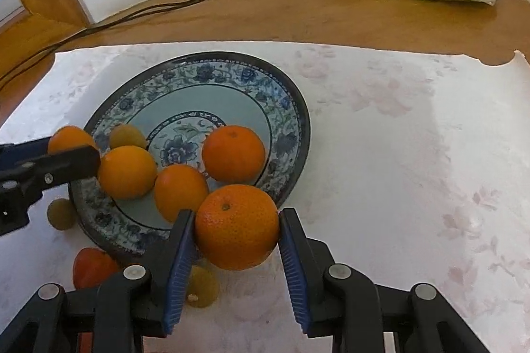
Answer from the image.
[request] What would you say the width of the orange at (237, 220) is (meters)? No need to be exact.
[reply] For the orange at (237, 220), the width is 0.03 m.
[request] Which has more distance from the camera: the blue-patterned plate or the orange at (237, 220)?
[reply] In terms of distance to the camera, between the orange at (237, 220) and the blue-patterned plate the larger belongs to the blue-patterned plate.
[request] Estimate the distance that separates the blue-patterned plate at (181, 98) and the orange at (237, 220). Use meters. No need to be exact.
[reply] Straight-line distance, the blue-patterned plate at (181, 98) to the orange at (237, 220): 0.15 m.
